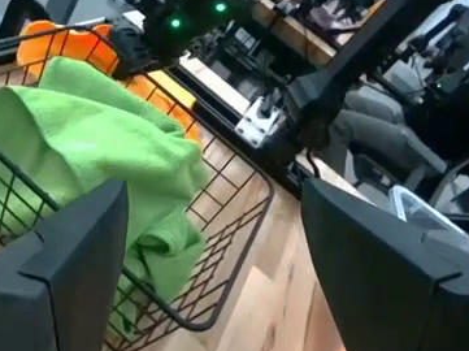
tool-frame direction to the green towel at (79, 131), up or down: down
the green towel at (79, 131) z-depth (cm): 37
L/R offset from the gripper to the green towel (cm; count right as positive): -10
